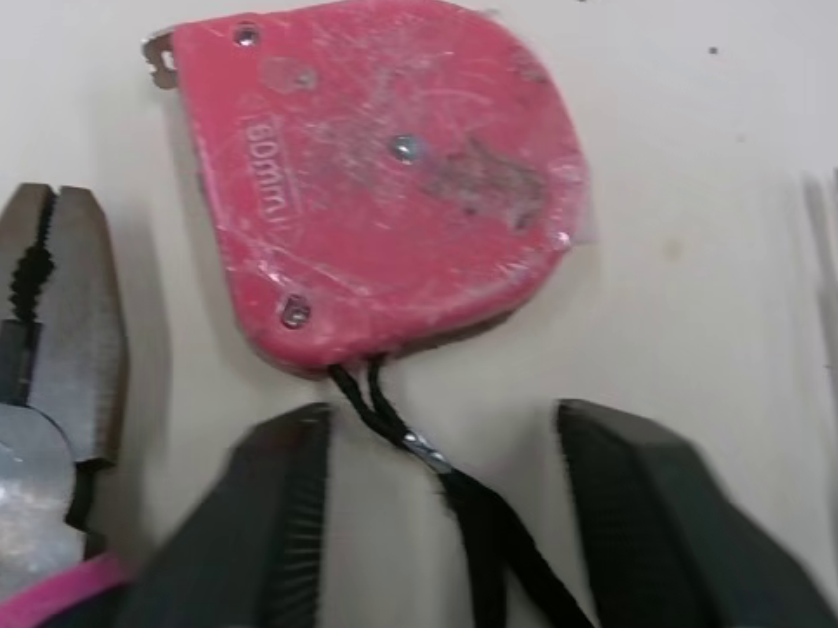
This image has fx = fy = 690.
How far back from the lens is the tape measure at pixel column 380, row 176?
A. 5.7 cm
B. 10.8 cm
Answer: B.
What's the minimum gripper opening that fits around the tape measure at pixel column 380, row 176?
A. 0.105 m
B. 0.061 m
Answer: B.
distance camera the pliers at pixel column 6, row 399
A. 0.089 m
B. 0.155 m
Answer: A.
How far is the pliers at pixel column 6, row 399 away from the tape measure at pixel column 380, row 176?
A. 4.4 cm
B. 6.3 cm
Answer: B.
